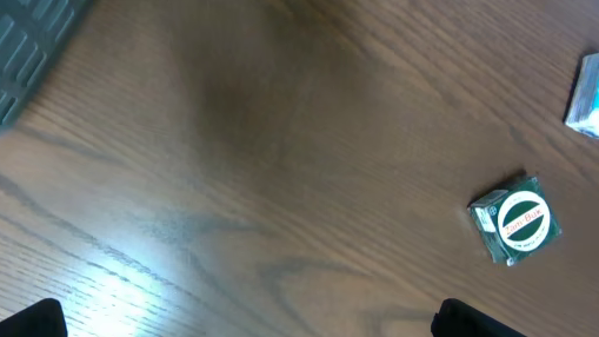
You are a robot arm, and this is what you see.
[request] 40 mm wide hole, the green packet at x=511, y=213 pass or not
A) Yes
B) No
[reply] B
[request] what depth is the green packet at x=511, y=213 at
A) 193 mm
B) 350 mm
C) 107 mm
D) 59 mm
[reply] B
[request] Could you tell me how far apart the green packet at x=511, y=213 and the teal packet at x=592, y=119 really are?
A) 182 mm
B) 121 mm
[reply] B
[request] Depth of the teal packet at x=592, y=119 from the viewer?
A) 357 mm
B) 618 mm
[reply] A
